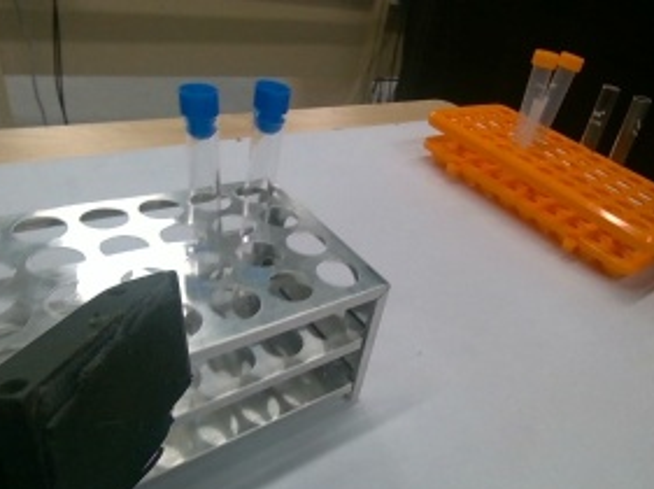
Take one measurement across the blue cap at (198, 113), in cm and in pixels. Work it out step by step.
Physical span ≈ 2.1 cm
Edges: (198, 84), (198, 138)
Span in the image = 138 - 84 = 54 px
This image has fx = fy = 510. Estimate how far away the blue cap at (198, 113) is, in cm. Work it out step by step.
Depth = focal length × physical span / span in the image = 510 × 2.1 / 54 = 19.8 cm
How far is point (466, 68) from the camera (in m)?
1.50
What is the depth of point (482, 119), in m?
0.52
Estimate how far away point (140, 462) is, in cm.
7.4
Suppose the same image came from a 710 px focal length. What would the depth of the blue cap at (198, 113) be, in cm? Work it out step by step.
Depth = focal length × physical span / span in the image = 710 × 2.1 / 54 = 27.6 cm
